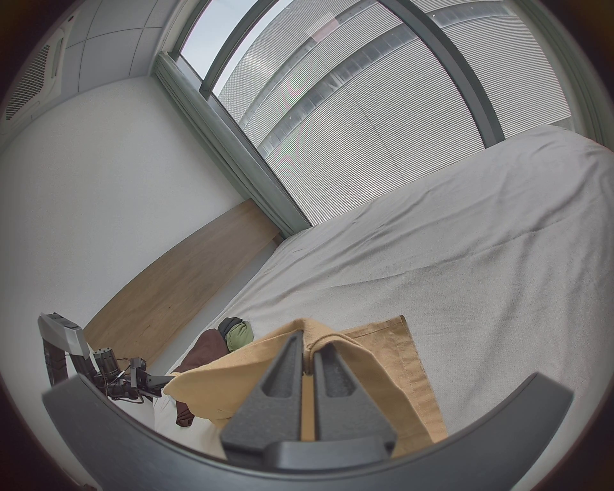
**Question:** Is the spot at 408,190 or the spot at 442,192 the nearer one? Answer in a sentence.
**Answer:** The spot at 442,192 sits closer.

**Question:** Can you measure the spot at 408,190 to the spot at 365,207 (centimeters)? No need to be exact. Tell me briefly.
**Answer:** ~25 cm

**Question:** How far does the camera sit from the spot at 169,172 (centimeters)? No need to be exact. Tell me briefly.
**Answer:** Somewhere near 97 cm.

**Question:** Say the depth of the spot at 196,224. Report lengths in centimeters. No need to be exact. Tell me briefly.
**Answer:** Around 104 cm.

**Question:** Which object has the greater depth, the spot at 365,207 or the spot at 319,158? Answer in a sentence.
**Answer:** That's the spot at 319,158.

